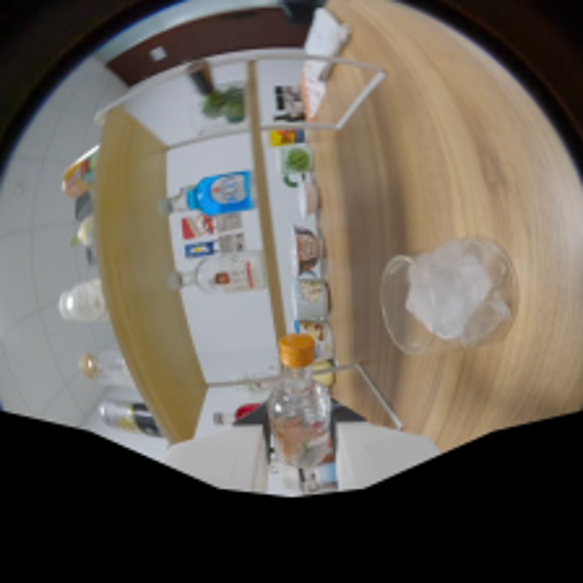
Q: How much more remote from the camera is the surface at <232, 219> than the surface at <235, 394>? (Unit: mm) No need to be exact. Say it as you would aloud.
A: three hundred seventy-nine millimetres
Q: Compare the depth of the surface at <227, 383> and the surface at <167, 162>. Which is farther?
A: the surface at <167, 162>
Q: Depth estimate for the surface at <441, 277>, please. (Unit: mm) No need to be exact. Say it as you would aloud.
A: one hundred three millimetres
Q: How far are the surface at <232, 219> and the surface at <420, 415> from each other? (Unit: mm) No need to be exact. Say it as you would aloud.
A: one thousand nine hundred eighty-two millimetres
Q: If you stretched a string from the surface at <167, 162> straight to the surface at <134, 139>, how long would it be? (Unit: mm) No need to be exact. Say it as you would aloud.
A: two thousand eighty-two millimetres
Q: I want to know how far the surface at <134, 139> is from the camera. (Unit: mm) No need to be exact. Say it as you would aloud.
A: one hundred eighty-six millimetres
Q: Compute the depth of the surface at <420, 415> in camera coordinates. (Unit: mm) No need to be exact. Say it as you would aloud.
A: two hundred twenty millimetres
